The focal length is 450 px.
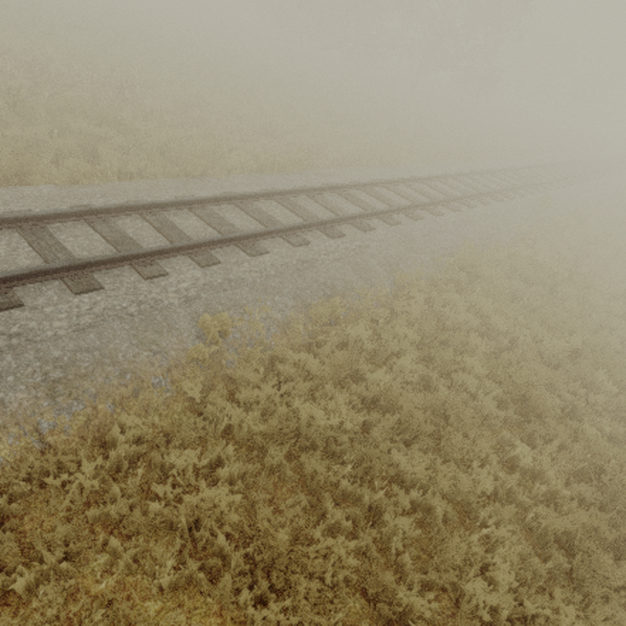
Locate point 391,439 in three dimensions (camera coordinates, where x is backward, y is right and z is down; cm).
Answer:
(-673, 116, 192)

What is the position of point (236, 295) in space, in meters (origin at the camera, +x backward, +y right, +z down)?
(-7.70, -1.32, -0.26)

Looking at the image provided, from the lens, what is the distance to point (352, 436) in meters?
6.18

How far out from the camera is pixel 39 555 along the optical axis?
3946mm

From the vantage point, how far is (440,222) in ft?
45.0

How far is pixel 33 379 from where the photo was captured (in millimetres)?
5071

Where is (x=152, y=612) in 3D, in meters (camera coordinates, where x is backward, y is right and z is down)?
(-3.96, -1.51, 2.81)

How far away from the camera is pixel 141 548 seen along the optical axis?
4210 millimetres

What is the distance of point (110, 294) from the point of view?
6.50m

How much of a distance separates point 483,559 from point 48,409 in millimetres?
5349

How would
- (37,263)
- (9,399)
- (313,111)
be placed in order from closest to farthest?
(9,399), (37,263), (313,111)

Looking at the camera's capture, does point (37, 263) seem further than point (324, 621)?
Yes

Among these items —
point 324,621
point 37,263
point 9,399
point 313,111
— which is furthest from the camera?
point 313,111

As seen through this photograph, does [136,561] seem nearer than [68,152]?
Yes

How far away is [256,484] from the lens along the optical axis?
542cm

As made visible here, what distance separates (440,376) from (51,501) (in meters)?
6.52

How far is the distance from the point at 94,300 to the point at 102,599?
12.8ft

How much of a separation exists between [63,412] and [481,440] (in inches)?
236

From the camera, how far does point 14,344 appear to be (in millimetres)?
5374

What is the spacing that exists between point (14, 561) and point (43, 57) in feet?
63.9

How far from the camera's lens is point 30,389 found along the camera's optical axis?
497 centimetres

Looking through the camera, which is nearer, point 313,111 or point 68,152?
point 68,152
